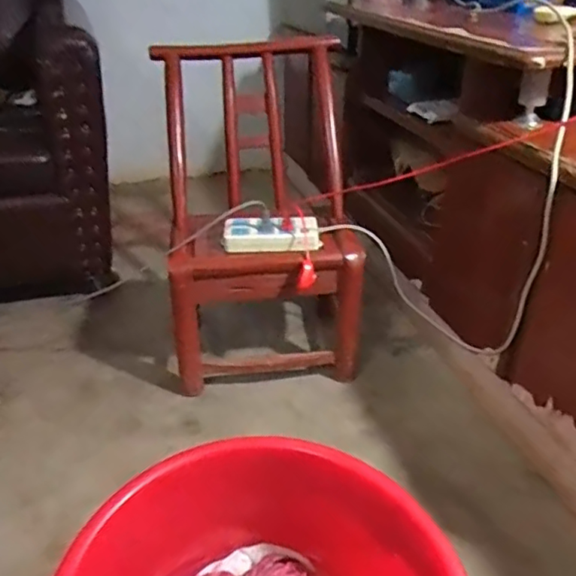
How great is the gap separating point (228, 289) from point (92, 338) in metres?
0.567

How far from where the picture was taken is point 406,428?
44.68 inches

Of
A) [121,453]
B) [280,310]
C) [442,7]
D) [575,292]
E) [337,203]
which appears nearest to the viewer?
[575,292]

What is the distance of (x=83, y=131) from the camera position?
1.223 m

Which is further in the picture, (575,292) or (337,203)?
(337,203)

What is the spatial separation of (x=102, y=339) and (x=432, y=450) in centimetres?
88.5

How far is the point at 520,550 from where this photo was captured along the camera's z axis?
882mm

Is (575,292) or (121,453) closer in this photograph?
(575,292)

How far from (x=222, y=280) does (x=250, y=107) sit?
41.0 cm

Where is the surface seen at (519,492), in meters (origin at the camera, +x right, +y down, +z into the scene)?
(0.390, 0.344, 0.969)

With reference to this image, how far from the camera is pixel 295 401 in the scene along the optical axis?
1.211 meters

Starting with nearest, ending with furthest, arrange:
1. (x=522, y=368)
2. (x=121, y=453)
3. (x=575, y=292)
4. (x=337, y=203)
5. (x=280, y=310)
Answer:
(x=575, y=292) → (x=522, y=368) → (x=121, y=453) → (x=337, y=203) → (x=280, y=310)

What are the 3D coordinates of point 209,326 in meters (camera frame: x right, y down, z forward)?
(-0.195, 0.096, 1.425)

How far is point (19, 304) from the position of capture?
4.609 ft

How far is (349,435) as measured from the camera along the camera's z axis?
1.126 m

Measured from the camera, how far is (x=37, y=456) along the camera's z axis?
40.91 inches

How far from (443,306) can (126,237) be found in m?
0.924

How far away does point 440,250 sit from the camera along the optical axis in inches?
50.00

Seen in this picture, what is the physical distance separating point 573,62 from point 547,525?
706mm

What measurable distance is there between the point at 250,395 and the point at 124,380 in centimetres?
26.0

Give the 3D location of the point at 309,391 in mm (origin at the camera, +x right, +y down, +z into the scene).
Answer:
(45, 219, 1221)

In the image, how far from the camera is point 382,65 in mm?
1478

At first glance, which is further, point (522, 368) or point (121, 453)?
point (121, 453)
